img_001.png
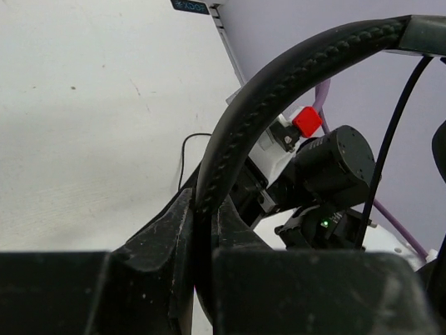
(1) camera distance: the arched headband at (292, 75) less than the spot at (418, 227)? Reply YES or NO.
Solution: YES
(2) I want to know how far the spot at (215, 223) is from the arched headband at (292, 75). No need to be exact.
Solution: They're about 52 mm apart.
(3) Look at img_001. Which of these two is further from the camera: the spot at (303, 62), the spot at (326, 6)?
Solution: The spot at (326, 6) is the farther one.
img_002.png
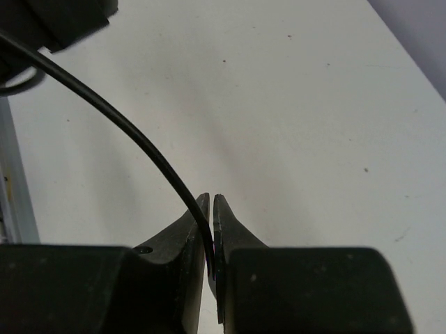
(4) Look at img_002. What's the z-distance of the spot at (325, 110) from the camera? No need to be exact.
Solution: Close to 463 mm.
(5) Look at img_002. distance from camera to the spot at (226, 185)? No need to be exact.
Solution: 406 mm or so.
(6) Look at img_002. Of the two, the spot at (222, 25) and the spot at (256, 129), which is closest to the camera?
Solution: The spot at (256, 129) is closer to the camera.
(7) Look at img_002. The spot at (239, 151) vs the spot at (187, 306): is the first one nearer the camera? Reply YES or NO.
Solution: NO
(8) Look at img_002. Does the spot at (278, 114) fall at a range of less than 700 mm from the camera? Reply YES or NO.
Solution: YES
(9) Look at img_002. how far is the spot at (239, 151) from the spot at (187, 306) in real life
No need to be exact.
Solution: Somewhere around 368 mm.
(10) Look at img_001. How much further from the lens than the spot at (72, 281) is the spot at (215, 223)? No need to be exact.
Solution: That's about 68 mm.
